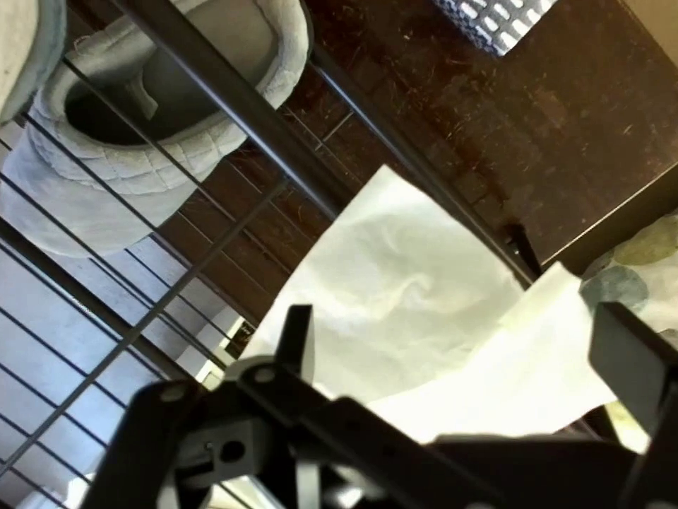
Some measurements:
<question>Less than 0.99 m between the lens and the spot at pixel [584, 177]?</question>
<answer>Yes.</answer>
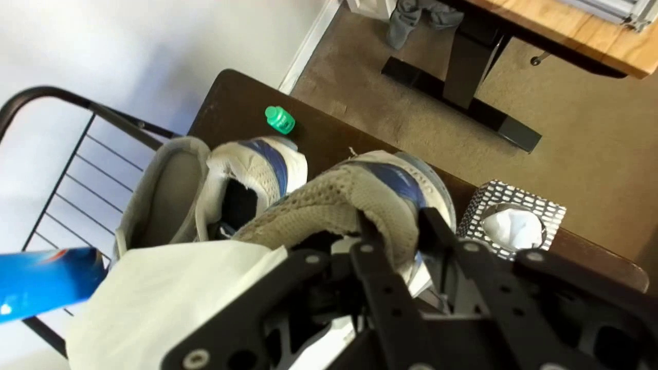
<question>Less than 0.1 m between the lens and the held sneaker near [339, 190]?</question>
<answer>No.</answer>
